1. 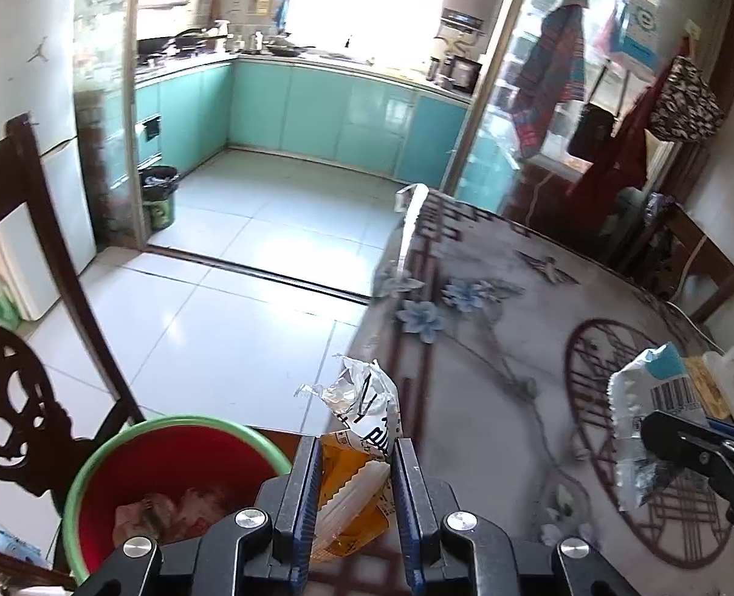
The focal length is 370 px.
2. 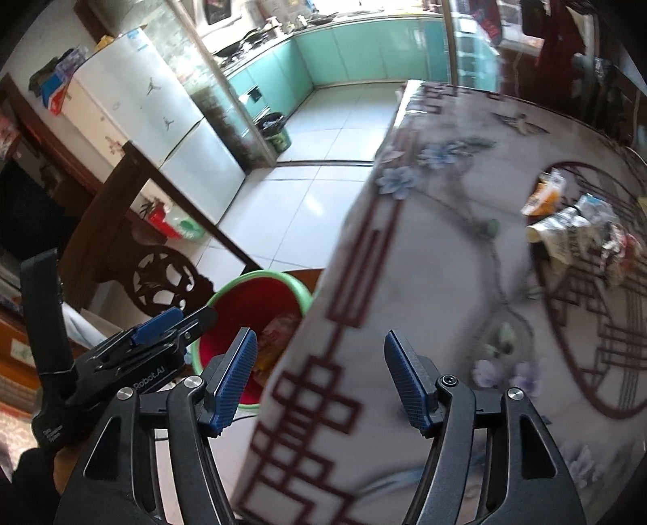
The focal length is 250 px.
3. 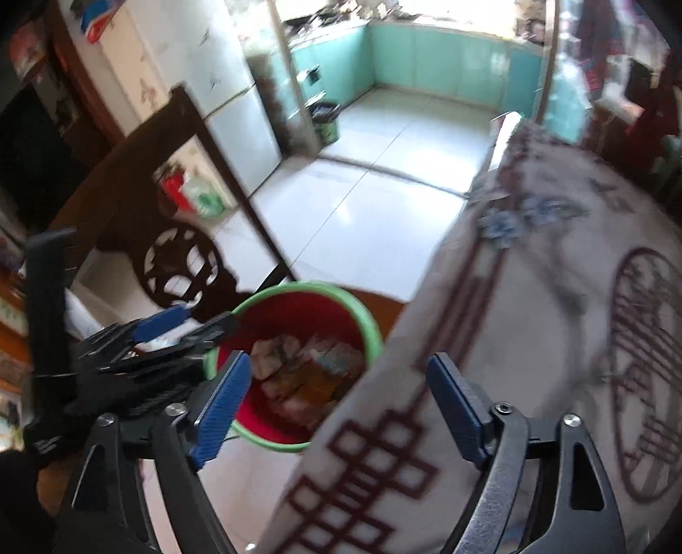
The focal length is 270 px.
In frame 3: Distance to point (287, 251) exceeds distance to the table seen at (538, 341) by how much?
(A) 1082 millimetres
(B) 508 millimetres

A

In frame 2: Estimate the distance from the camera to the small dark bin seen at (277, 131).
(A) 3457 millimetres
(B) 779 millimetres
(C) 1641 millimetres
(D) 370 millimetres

C

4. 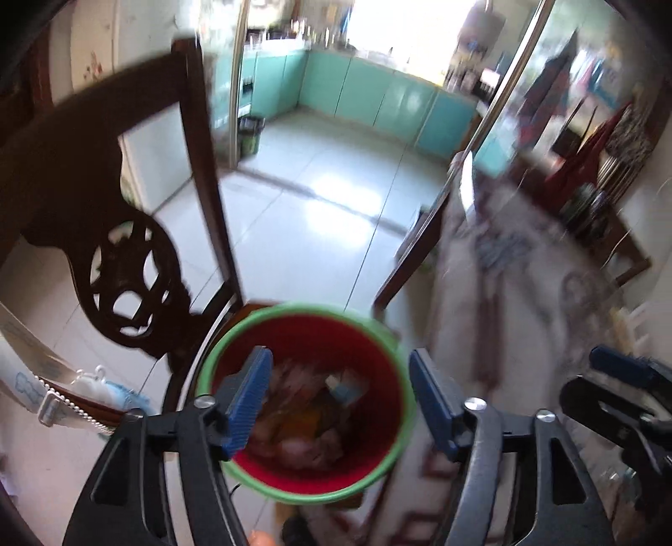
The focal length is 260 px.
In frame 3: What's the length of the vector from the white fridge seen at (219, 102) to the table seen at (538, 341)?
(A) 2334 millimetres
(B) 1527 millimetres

B

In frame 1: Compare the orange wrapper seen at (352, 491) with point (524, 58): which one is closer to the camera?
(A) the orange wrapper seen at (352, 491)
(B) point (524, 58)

A

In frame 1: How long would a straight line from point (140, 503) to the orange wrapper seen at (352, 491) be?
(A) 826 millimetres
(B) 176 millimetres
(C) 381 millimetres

C

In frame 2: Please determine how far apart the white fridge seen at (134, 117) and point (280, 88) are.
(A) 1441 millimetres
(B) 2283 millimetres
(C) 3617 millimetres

A

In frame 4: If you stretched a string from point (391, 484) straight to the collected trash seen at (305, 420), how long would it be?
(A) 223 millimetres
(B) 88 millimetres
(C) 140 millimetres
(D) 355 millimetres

A

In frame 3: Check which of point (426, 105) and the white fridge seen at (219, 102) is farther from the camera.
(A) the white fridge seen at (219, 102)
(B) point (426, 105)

B

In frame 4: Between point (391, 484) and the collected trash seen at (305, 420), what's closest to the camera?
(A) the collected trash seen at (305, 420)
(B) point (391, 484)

B

